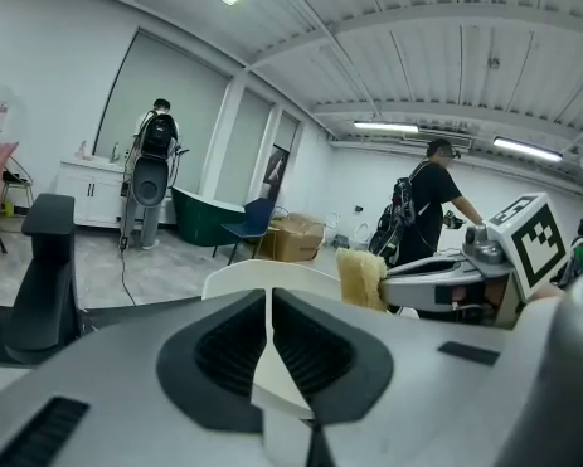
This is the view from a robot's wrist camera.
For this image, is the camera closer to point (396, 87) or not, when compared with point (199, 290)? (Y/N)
N.
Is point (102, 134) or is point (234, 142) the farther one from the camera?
Point (234, 142) sits farther back.
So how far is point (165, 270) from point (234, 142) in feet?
Straight line: 7.4 ft.
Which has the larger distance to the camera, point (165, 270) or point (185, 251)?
The farther one is point (185, 251).
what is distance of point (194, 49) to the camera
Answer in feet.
Roughly 5.2 ft from the viewpoint.
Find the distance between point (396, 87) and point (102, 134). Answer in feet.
roughly 13.2 ft
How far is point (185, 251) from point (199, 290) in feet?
2.4 ft
